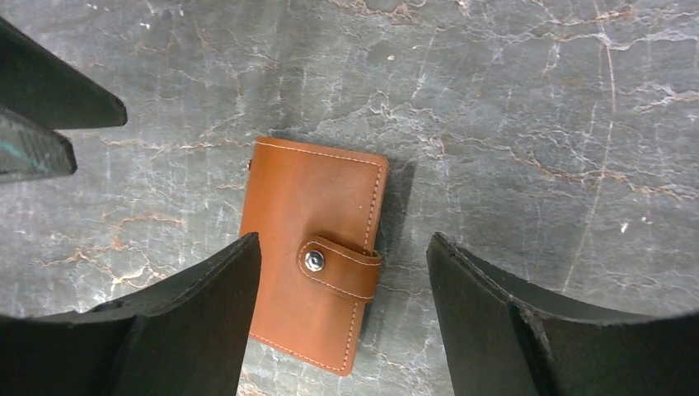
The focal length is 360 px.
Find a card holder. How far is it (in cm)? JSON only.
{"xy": [316, 185], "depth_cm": 16.8}
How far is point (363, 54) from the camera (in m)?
0.18
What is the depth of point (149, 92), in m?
0.24
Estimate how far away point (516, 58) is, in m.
0.15
